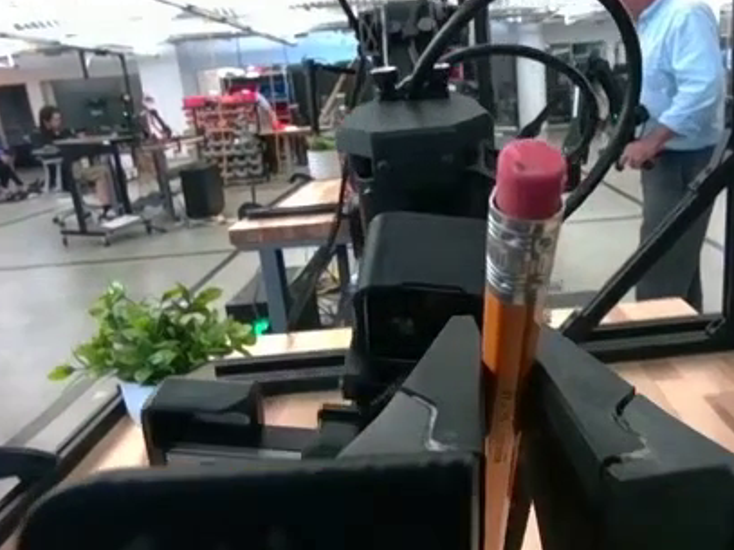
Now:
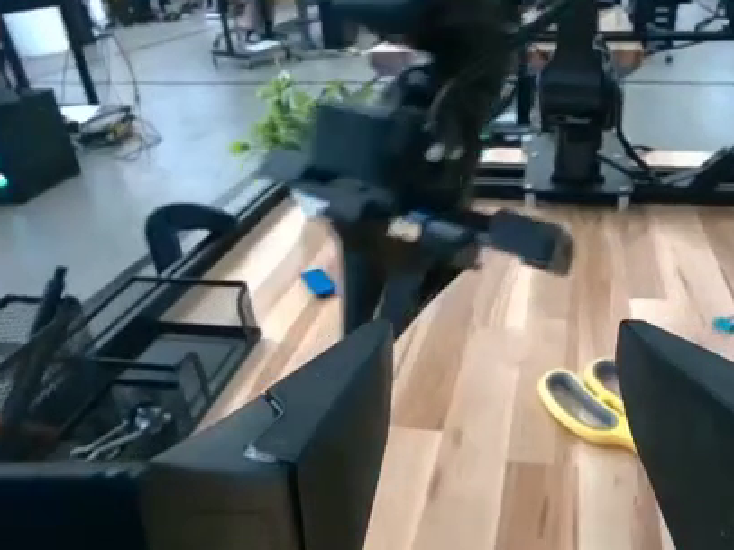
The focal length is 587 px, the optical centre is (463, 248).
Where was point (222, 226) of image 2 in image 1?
[37, 471]
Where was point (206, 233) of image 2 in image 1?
[15, 482]
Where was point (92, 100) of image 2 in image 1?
out of view
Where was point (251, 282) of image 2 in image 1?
hidden
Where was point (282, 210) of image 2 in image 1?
[117, 434]
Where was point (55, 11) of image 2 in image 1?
out of view
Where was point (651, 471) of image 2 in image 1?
on the gripper
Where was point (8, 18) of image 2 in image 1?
out of view
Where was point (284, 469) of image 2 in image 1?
on the gripper
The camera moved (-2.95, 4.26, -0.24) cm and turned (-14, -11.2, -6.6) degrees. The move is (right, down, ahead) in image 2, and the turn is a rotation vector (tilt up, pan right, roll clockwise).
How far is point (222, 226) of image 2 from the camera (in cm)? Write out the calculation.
Same point in image 1: (37, 471)
Lens distortion: small
With the camera's turn undone = (37, 471) rotated by (14, 11.2, 6.6) degrees = (196, 267)
Parallax in y = 267 - 226 = 41 px
Pixels from centre = 267 - 248 = 19 px
Depth = (focal length * move down - pixels from centre * move ahead) / parallax = (587 * 4.26 - 19 * (-0.24)) / 41 = (2500.62 - (-4.56)) / 41 = 2505.18 / 41 = 61.1 cm
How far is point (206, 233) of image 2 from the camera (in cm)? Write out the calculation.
Same point in image 1: (15, 482)
Lens distortion: small
With the camera's turn undone = (15, 482) rotated by (14, 11.2, 6.6) degrees = (179, 273)
Parallax in y = 273 - 233 = 40 px
Pixels from centre = 273 - 248 = 25 px
Depth = (focal length * move down - pixels from centre * move ahead) / parallax = (587 * 4.26 - 25 * (-0.24)) / 40 = (2500.62 - (-6)) / 40 = 2506.62 / 40 = 62.7 cm
